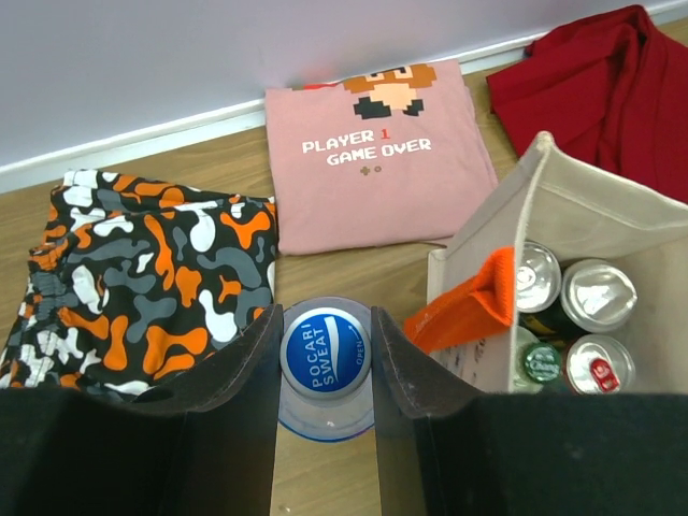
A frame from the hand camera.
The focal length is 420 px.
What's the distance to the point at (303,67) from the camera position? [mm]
474mm
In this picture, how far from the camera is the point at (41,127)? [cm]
44.0cm
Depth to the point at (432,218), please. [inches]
17.9in
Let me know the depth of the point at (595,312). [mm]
306mm
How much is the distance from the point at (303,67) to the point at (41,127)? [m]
0.287m
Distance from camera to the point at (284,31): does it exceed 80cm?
nope
